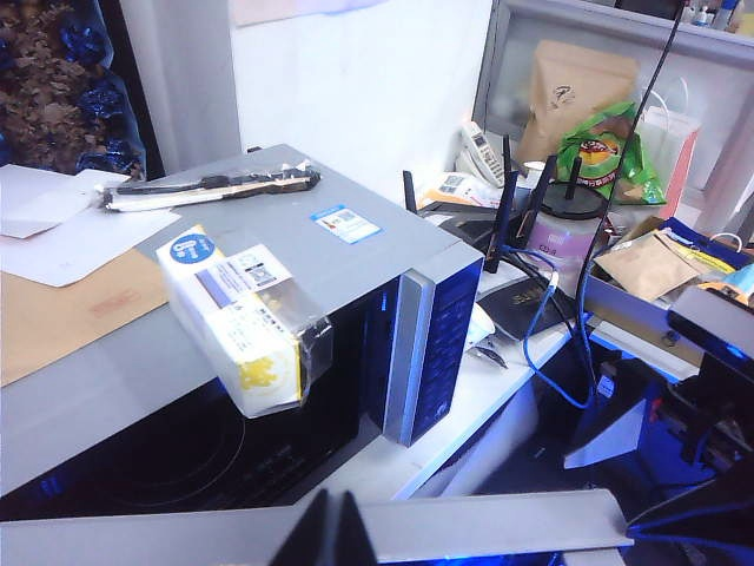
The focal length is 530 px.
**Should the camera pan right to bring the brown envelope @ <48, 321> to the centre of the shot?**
no

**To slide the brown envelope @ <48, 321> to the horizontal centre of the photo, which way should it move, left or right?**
right

